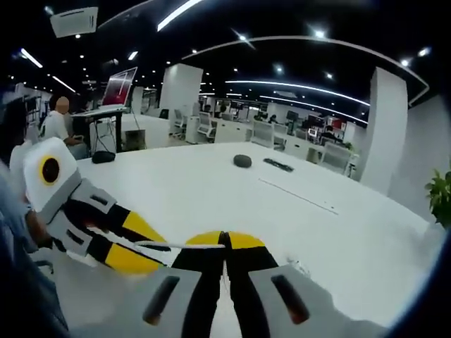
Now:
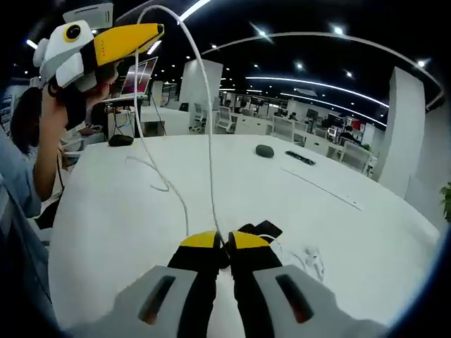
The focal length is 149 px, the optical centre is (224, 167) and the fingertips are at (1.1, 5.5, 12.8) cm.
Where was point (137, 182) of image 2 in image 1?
[124, 201]
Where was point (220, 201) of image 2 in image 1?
[199, 218]
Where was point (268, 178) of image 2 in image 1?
[245, 190]
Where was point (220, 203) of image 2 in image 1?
[200, 221]
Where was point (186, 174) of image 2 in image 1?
[167, 191]
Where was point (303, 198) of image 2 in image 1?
[279, 209]
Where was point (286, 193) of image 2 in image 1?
[262, 205]
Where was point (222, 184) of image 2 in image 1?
[200, 200]
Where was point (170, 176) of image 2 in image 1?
[153, 194]
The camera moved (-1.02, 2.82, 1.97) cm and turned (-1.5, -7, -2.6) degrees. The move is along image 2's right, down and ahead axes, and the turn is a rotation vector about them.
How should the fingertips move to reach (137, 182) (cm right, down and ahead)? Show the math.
Same point in image 1: (124, 201)
Lens distortion: too large to triangulate
Depth by eye: about 25.7 cm
Right of the camera: about -17.0 cm
Down from the camera: about 3.0 cm
From the fingertips = (right, down, depth) - fingertips = (-17.0, 3.0, 25.7) - (1.1, 5.5, 12.8) = (-18.1, -2.5, 12.9) cm
Would the fingertips close on that exact spot? no
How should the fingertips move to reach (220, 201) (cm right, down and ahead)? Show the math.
Same point in image 1: (199, 218)
Lens distortion: too large to triangulate
Depth by eye: about 25.4 cm
Right of the camera = (x - centre x) * depth / focal length = (220 - 224) * 25.4 / 149 = -0.7 cm
Down from the camera = (y - centre y) * depth / focal length = (201 - 167) * 25.4 / 149 = 5.8 cm
From the fingertips = (right, down, depth) - fingertips = (-0.7, 5.8, 25.4) - (1.1, 5.5, 12.8) = (-1.8, 0.3, 12.6) cm
Would the fingertips close on that exact spot? no
